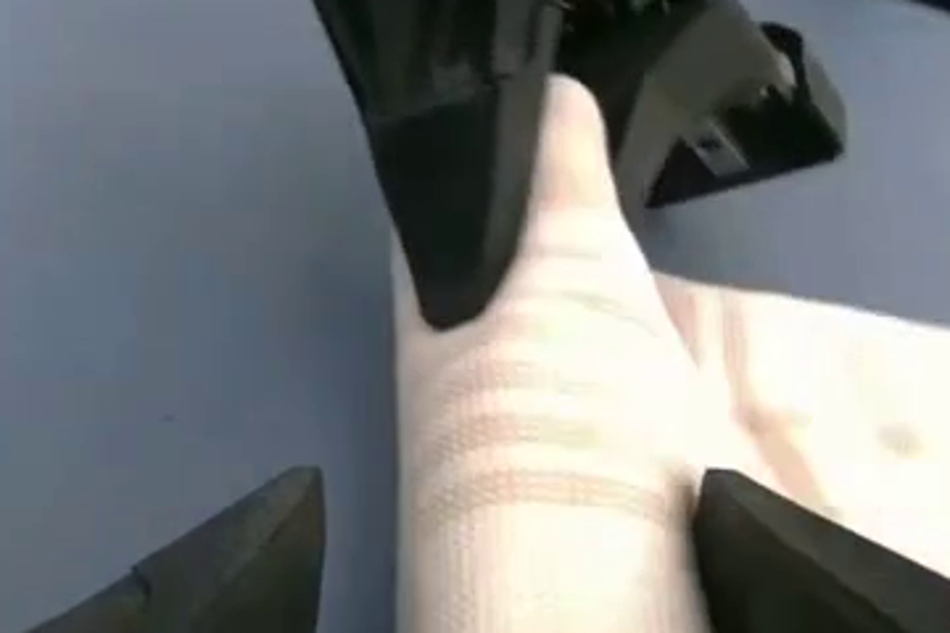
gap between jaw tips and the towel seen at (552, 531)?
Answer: 0.6 inches
